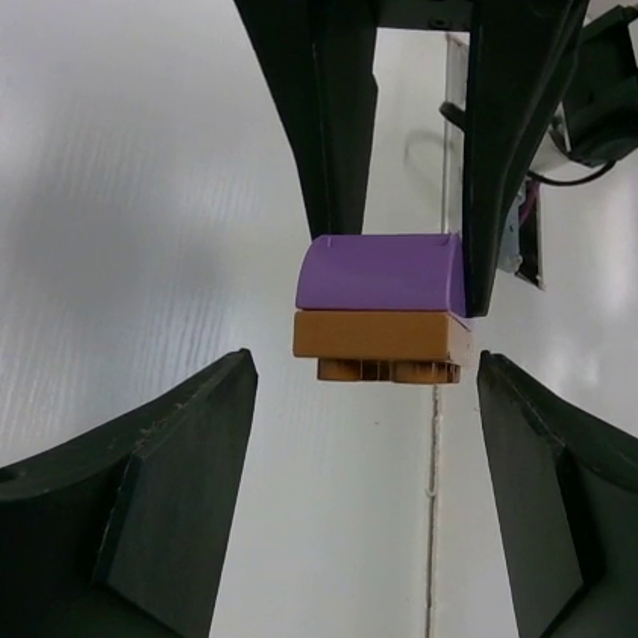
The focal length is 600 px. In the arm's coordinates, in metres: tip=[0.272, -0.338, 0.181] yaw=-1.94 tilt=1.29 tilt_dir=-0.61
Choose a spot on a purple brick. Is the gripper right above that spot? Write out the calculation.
Purple brick: pixel (349, 270)
Where the gripper would land: (363, 367)
Offset right in the image ≈ -0.022 m
Offset up in the image ≈ 0.013 m
Image right, in the arm's axes = (cos(yaw), sin(yaw)) = (cos(-1.94), sin(-1.94)) = (-0.361, -0.933)
Image up, in the arm's axes = (-sin(yaw), cos(yaw)) = (0.933, -0.361)
Move = offset right × image right + offset up × image up = -0.022 × (-0.361, -0.933) + 0.013 × (0.933, -0.361) = (0.020, 0.016) m
New position = tip + move = (0.272, -0.338) + (0.020, 0.016) = (0.292, -0.322) m
Distance to move = √(0.020² + 0.016²) = 0.026 m
Lined up (within 0.02 m)? 0.026 ≥ 0.02, so no
